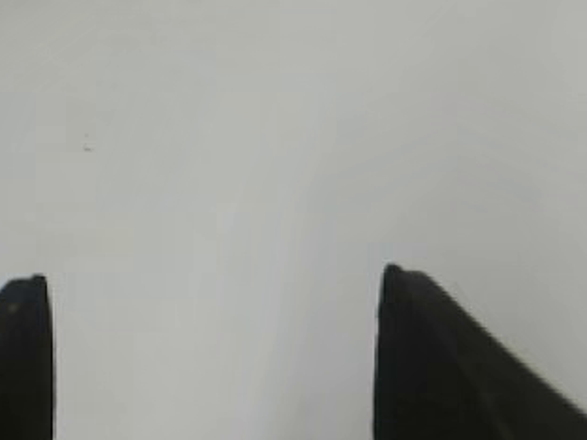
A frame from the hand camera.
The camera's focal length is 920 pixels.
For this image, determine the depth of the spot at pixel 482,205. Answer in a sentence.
From where the picture was taken, the spot at pixel 482,205 is about 39.5 cm away.
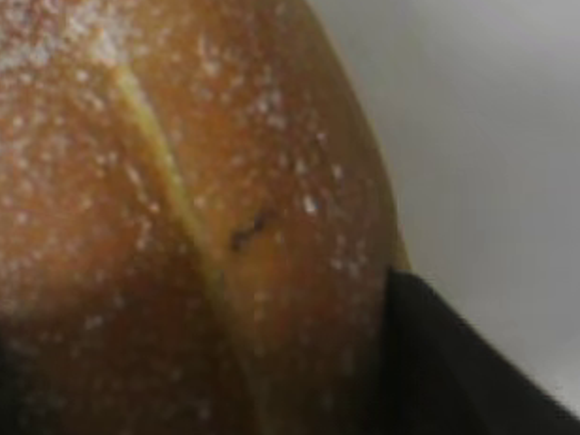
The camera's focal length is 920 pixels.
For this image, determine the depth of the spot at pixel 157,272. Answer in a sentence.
From where the picture was taken, the spot at pixel 157,272 is about 9.7 cm away.
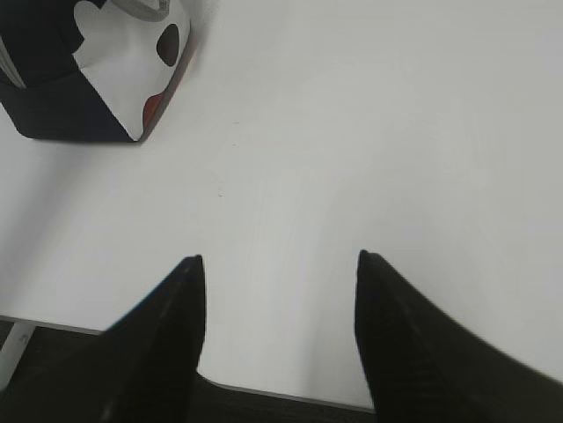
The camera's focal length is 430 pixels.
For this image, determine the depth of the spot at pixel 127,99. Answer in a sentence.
From where the picture was taken, the spot at pixel 127,99 is about 44.0 cm away.
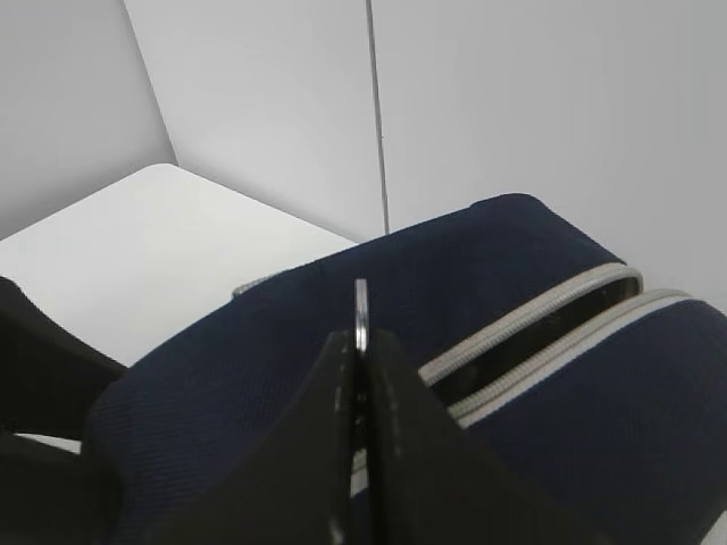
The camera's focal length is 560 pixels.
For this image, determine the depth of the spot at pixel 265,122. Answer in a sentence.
From where the picture was taken, the spot at pixel 265,122 is about 62.4 cm away.
